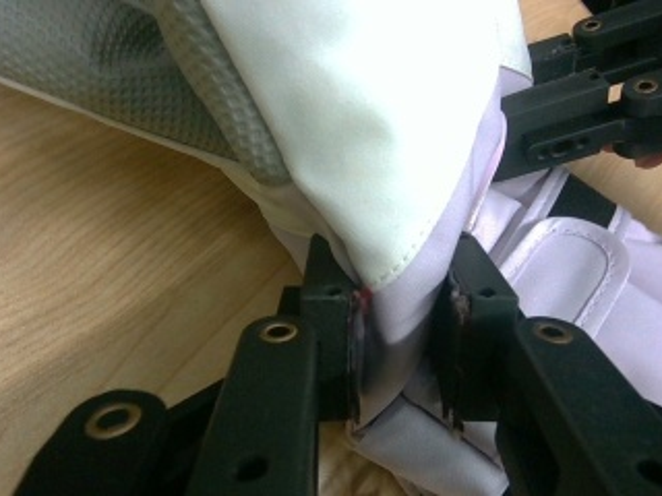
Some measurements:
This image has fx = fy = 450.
Query: What is the depth value of the point at (x=58, y=308)? Answer in mm. Leave out the unit.
Result: 108
Query: Who is nearer to the camera, the point at (x=137, y=116) or the point at (x=100, y=133)?
Result: point at (x=137, y=116)
Query: For the point at (x=259, y=236) and the point at (x=89, y=311), which is farther from the camera?
Result: point at (x=259, y=236)
Query: Camera distance of the point at (x=611, y=215)? Answer in mm. Leave out the unit.
Result: 120
Query: Can you tell how far the point at (x=499, y=348) is from the camera? Answer in mm. Leave out the unit.
Result: 75
Query: Give me the direct distance from the point at (x=137, y=116) to the point at (x=89, y=311). Answer in mm. Leave out the unit.
Result: 52
